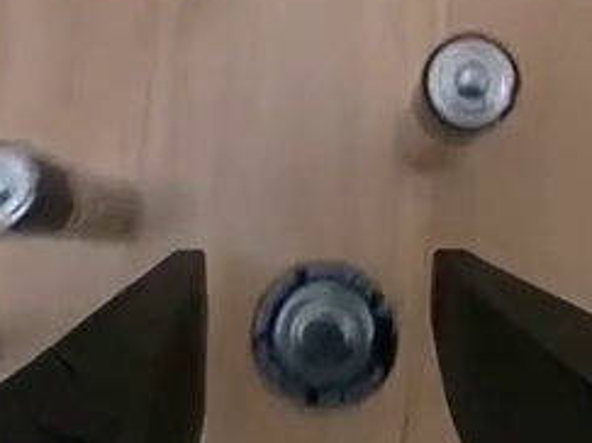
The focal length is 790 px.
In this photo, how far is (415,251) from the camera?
123 millimetres

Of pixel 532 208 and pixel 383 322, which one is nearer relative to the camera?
pixel 383 322

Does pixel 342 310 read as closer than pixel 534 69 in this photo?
Yes

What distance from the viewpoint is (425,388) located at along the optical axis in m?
0.12

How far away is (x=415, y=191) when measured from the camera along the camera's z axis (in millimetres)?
123

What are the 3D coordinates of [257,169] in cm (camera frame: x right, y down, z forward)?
(-0.6, -0.8, 12.5)

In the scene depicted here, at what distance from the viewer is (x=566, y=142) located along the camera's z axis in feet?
0.40

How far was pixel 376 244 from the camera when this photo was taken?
0.12 metres

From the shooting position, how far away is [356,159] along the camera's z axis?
12.4cm

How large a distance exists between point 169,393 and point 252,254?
4.2 cm

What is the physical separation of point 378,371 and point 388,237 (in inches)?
1.95

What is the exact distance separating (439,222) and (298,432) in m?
0.04

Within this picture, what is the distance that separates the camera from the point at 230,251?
12.4 cm

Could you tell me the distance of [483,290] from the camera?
0.308ft

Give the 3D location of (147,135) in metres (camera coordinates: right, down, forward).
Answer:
(-0.024, -0.014, 0.126)

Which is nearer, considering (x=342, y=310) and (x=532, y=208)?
(x=342, y=310)

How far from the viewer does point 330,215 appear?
0.407 feet

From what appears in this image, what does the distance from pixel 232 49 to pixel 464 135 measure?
5.4 cm

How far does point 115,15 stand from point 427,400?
78 millimetres

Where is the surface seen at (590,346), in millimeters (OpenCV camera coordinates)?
(29, 12, 80)
